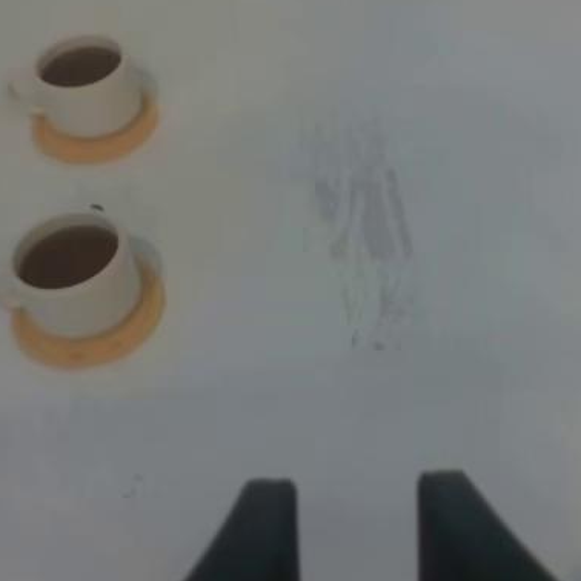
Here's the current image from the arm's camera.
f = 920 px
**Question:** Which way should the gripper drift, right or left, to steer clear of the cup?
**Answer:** Right

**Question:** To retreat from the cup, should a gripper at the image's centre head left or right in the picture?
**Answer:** Right

